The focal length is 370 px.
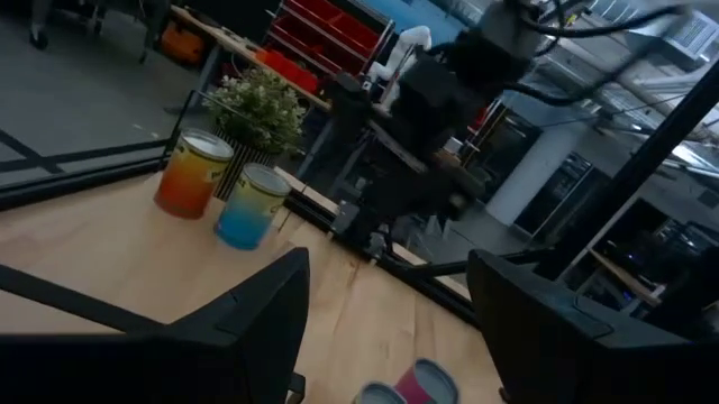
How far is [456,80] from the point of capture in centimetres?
30.9

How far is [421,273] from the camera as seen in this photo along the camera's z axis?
2.609ft

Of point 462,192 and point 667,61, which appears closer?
point 462,192

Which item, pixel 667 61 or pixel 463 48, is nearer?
pixel 463 48

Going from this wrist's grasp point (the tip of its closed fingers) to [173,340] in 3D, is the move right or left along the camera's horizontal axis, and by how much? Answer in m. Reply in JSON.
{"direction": "left", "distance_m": 0.032}

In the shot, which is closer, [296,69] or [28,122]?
[28,122]

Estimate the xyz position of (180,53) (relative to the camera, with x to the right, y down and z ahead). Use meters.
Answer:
(-1.723, -1.446, 3.427)

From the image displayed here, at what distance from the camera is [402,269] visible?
79.1 cm

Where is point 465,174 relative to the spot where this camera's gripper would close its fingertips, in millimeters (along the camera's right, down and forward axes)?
(86, -48, 226)

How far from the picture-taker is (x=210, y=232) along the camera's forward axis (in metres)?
0.477

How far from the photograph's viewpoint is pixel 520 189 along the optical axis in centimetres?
475.1

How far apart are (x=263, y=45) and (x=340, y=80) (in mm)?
3240

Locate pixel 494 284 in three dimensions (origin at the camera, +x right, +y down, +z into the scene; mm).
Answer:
(33, 20, 90)

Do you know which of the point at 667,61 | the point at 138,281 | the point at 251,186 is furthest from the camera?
the point at 667,61

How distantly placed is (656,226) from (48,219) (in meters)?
5.722

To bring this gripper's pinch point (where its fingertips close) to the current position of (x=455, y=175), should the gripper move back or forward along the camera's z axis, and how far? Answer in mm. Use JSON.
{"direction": "forward", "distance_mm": 227}

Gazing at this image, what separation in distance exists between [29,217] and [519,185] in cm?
498.4

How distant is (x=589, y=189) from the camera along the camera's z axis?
4598 mm

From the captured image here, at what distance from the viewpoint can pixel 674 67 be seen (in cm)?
322.2

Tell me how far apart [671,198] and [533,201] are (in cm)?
156.1

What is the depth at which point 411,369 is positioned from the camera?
41.8 centimetres

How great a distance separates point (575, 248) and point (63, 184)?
2.761ft

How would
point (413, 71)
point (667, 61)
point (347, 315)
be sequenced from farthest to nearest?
point (667, 61)
point (347, 315)
point (413, 71)

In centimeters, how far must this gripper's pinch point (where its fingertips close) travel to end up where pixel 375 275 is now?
64.0

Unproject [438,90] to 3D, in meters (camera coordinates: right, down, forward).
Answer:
(0.065, -0.098, 0.308)

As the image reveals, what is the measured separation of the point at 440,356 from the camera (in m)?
0.620

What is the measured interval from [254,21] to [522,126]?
10.966 feet
